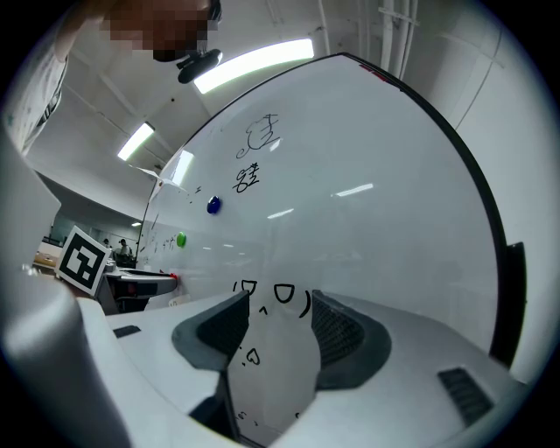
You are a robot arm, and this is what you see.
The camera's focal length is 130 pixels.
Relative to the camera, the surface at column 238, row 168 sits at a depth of 20.3 centimeters.
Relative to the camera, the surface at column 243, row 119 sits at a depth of 26.4 centimeters.
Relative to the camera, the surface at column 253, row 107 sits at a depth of 26.7 centimeters.
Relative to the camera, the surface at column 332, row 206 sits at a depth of 11.6 centimeters.
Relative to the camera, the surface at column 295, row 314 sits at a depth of 10.4 centimeters.
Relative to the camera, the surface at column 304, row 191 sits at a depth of 13.4 centimeters.
